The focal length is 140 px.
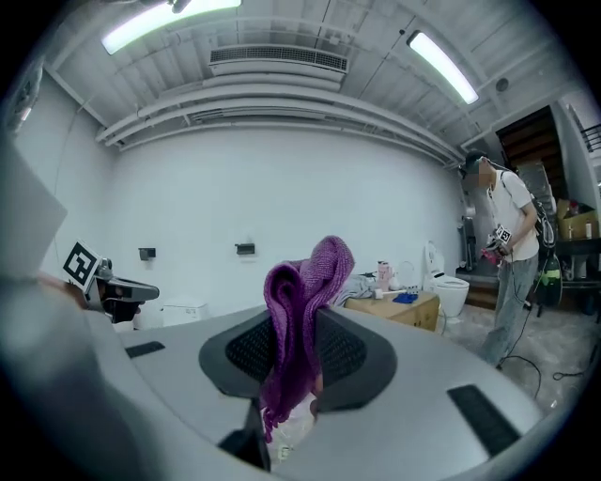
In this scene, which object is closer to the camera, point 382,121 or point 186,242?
point 186,242

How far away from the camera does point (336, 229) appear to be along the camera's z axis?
1403 mm

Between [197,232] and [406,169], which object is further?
[406,169]

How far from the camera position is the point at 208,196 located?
1.184m

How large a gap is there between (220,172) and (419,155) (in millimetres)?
3030

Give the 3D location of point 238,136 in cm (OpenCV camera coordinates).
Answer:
(-71.4, -109.2, 128.4)

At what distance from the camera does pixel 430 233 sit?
5.629ft

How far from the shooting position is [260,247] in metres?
1.253

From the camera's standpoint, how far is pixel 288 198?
133.4 centimetres

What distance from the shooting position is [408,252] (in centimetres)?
158.3

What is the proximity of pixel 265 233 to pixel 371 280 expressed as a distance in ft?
3.440

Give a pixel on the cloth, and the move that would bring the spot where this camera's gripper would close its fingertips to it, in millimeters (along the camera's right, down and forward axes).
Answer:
(302, 306), offset (6, -4, -16)

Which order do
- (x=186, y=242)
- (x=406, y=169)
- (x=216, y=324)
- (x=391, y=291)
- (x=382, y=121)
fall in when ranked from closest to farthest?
(x=216, y=324)
(x=391, y=291)
(x=186, y=242)
(x=382, y=121)
(x=406, y=169)

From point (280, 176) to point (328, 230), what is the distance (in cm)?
72.6

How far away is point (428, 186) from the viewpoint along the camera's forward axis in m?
1.814

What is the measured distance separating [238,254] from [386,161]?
2143 millimetres

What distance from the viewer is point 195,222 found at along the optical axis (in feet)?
3.754

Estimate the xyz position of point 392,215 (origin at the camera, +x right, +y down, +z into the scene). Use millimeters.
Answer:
(1103, -251, 1570)
